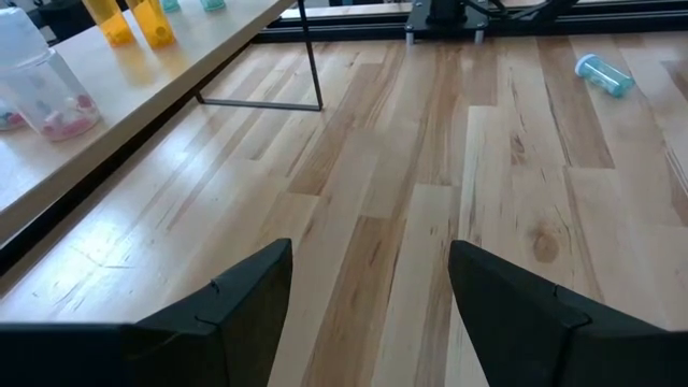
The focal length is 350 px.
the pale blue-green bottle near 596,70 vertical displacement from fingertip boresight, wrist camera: 5.6 cm up
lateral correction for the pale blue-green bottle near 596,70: 28.3 cm right
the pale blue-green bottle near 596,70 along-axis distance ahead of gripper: 33.7 cm
